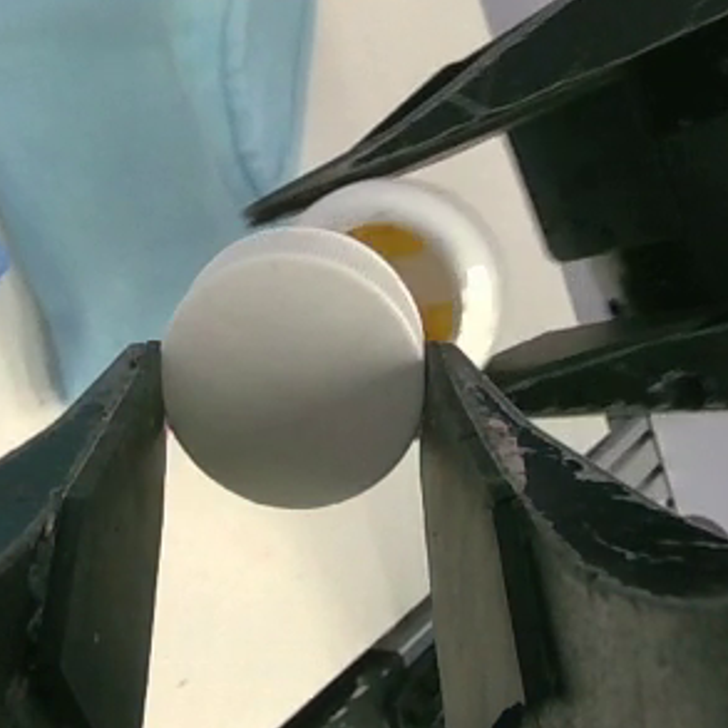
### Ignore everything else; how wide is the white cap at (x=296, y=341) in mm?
36 millimetres

